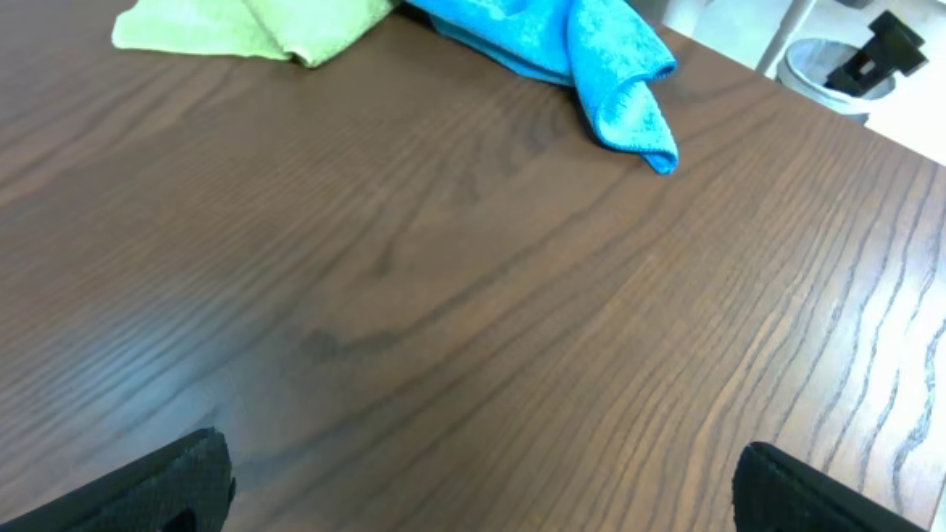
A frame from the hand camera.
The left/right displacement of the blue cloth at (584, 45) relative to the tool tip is 6.6 centimeters right.
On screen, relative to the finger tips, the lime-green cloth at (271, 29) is higher.
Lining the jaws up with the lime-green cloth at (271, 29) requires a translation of 14.7 centimeters left and 8.5 centimeters up.
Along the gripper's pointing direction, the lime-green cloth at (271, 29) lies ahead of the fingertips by 33.0 centimeters.
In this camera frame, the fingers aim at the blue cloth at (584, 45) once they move up.
